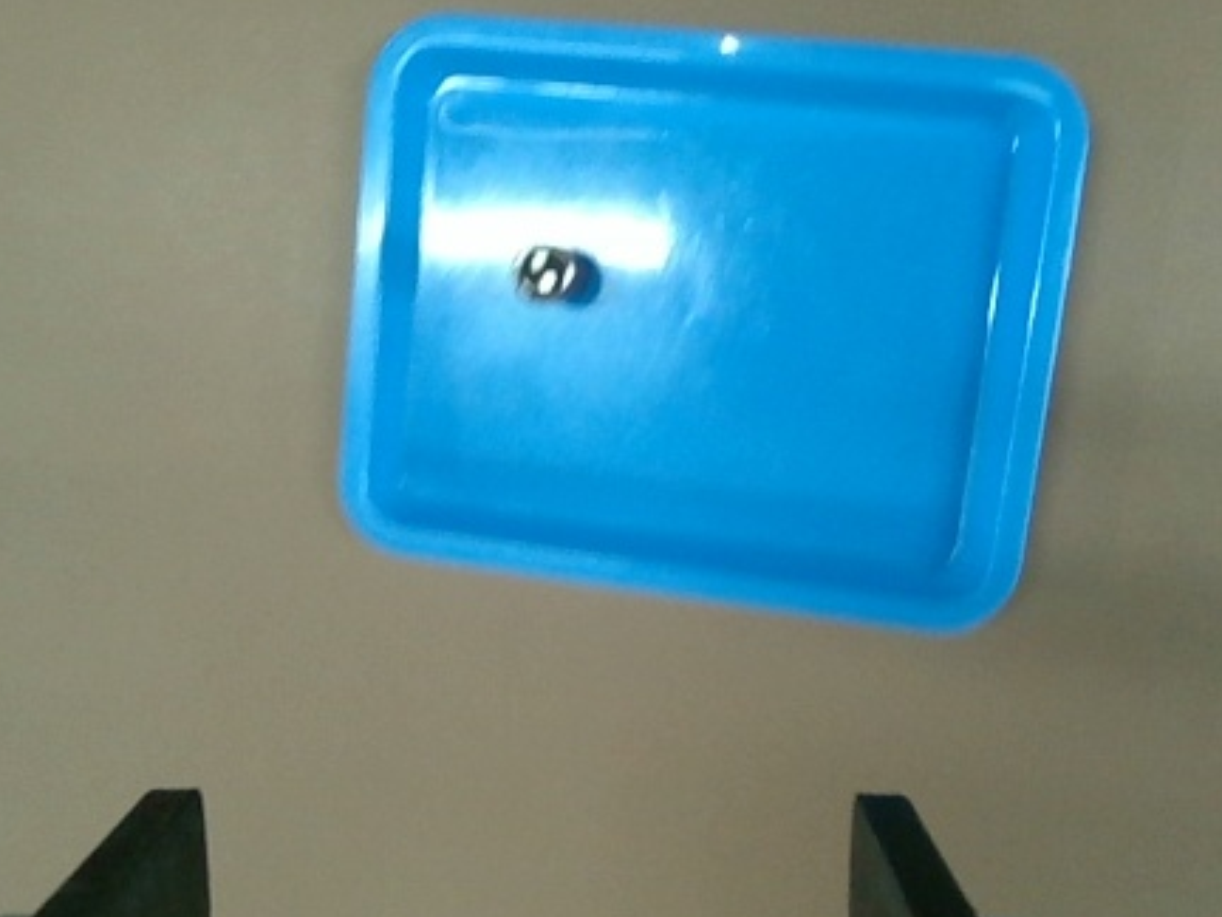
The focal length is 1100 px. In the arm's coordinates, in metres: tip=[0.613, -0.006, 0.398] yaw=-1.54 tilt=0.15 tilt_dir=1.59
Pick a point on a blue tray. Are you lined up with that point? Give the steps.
Blue tray: pixel (816, 400)
Spot straight below the gripper: (694, 493)
Error right in the picture ≈ 0.060 m
Error up in the picture ≈ 0.046 m
Picture right, in the arm's axes = (cos(yaw), sin(yaw)) = (cos(-1.54), sin(-1.54)) = (0.031, -1.000)
Picture up, in the arm's axes = (-sin(yaw), cos(yaw)) = (1.000, 0.031)
Move = error right * picture right + error up * picture up = 0.060 * (0.031, -1.000) + 0.046 * (1.000, 0.031) = (0.048, -0.059) m
New position = tip + move = (0.613, -0.006) + (0.048, -0.059) = (0.661, -0.065) m
Length of the move = sqrt(0.048^2 + (-0.059)^2) = 0.076 m
Lined up (within 0.02 m)? 0.076 >= 0.02, so no
